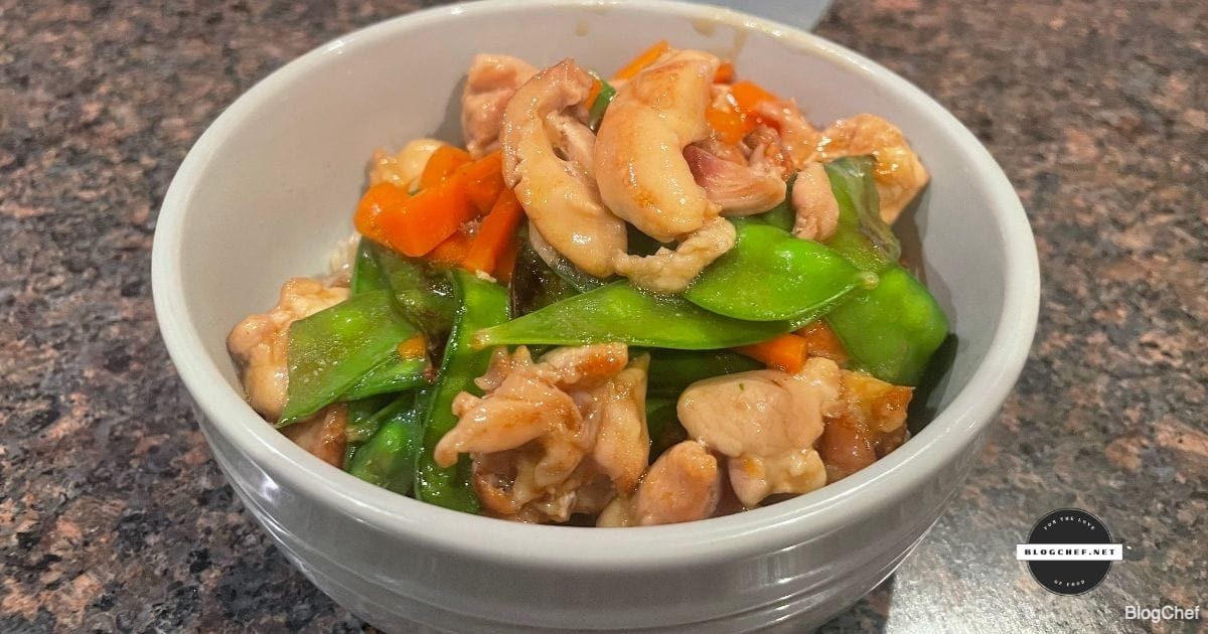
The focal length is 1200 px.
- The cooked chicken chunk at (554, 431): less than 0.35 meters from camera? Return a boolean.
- True
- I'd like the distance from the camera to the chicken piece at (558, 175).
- 0.218 meters
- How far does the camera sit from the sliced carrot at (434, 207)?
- 0.232 meters
